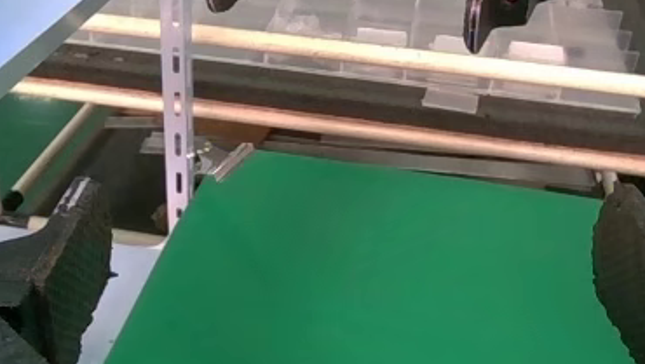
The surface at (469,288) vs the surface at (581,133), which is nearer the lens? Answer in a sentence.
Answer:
The surface at (469,288) sits closer.
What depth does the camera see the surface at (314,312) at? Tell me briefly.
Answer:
Somewhere near 64.3 cm.
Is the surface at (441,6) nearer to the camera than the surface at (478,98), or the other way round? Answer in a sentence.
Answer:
That would be the surface at (478,98).
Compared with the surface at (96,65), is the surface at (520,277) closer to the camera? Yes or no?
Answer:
yes
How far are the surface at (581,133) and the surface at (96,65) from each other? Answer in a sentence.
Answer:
I get 62.7 cm.
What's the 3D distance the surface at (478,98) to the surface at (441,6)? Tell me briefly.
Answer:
Looks like 26.5 cm.
